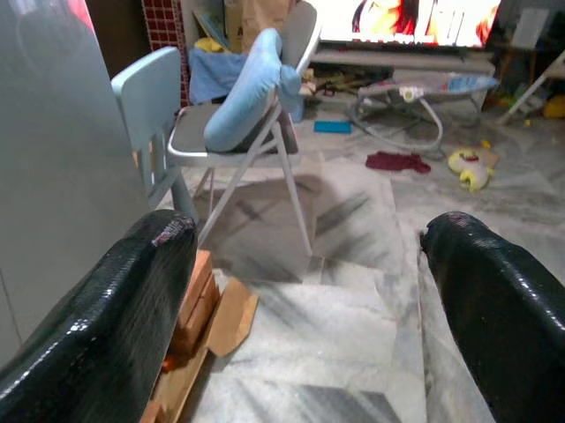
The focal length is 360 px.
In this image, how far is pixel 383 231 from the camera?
4.372 feet

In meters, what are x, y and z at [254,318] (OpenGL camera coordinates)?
(-0.080, -0.322, -1.031)

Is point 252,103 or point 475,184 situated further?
point 475,184

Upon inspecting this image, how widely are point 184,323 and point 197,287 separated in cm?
9.4

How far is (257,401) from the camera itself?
2.798ft

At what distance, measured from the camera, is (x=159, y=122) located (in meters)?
0.988

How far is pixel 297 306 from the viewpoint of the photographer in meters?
1.065

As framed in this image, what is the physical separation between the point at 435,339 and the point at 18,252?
3.176 ft

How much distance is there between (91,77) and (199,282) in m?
0.528

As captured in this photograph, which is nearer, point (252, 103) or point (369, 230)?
point (252, 103)

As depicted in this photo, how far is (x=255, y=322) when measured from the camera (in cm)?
102.1

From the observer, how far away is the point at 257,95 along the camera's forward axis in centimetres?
82.2

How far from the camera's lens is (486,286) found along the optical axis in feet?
0.248

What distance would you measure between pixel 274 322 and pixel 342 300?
218 millimetres

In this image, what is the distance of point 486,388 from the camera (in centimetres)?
7.9

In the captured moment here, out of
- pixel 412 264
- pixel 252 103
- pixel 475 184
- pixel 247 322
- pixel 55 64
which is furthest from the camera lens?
pixel 475 184

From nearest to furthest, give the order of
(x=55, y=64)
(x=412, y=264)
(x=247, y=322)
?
(x=55, y=64)
(x=247, y=322)
(x=412, y=264)

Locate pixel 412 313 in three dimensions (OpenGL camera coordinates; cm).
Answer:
(38.0, -31.1, -104.4)

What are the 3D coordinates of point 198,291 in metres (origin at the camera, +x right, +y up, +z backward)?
(-0.213, -0.214, -0.909)

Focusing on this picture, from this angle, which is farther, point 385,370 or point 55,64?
point 385,370

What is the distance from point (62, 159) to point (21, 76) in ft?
0.385

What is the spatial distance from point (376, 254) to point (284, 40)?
2.451 ft

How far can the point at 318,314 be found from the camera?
104.4 centimetres
